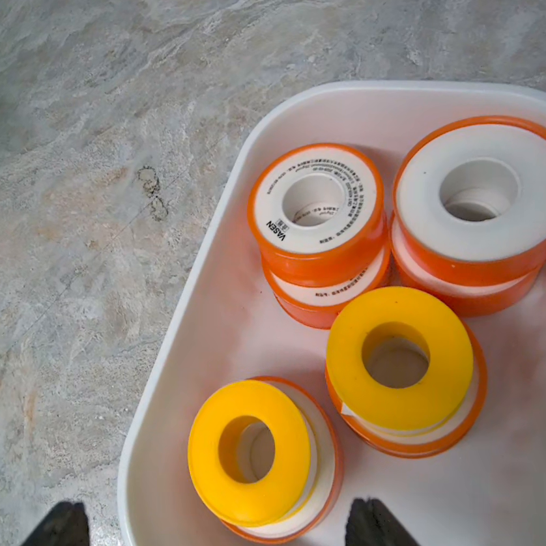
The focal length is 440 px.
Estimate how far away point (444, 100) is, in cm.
21.2
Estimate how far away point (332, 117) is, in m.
0.243
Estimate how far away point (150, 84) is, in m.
0.395
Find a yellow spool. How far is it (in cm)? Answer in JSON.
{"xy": [396, 312], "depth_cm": 19.2}
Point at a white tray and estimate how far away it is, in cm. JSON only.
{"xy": [483, 502], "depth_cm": 19.4}
